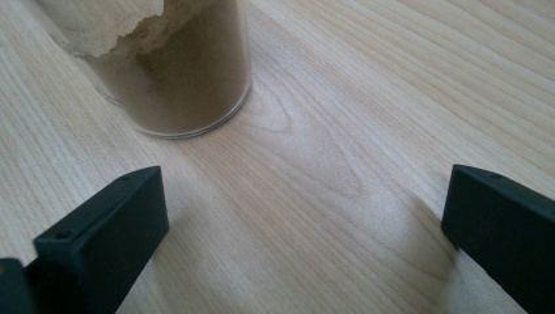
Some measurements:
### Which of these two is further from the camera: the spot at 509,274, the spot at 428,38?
spot at 428,38

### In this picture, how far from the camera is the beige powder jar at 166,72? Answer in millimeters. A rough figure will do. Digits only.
93

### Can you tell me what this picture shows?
A clear container of beige powder stands on a light wood-grain surface, with two dark gripper fingers reaching in from the lower left and the right.

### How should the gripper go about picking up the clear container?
Close the fingers gently around its sides and keep it upright, in case it is open and the powder spills.

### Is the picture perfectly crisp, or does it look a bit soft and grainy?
It looks a bit soft and grainy, though the main shapes are still easy to make out.

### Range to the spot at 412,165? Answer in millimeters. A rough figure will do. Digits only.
125

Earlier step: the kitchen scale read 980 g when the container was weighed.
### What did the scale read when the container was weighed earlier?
The scale read 980 g.

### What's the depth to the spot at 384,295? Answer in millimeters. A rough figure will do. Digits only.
101

